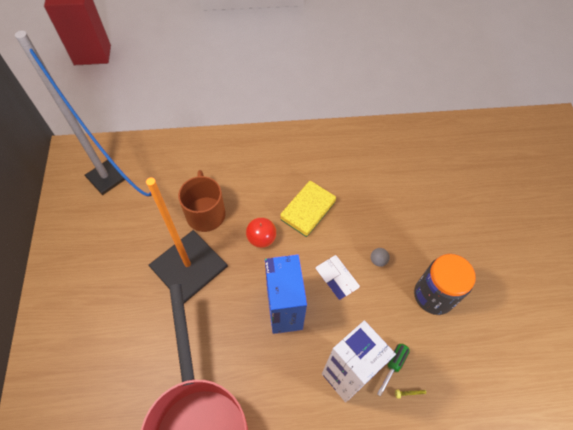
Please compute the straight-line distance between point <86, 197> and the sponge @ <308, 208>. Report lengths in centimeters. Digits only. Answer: 50.8
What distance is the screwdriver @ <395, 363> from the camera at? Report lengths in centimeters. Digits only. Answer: 85.5
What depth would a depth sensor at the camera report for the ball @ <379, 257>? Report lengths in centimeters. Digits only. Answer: 94.6
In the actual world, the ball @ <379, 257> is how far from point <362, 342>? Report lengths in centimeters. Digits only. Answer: 29.2
